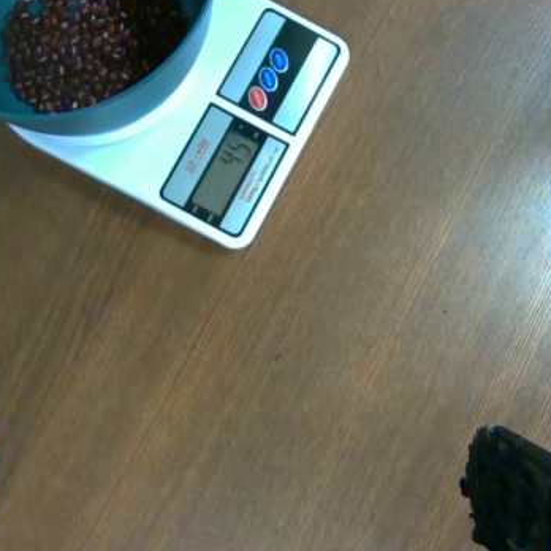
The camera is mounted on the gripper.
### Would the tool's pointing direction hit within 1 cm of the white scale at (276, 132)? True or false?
false

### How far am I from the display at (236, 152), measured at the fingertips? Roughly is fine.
25 cm from the fingertips.

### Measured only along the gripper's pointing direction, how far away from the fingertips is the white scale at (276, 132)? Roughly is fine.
I'd say 25 cm.

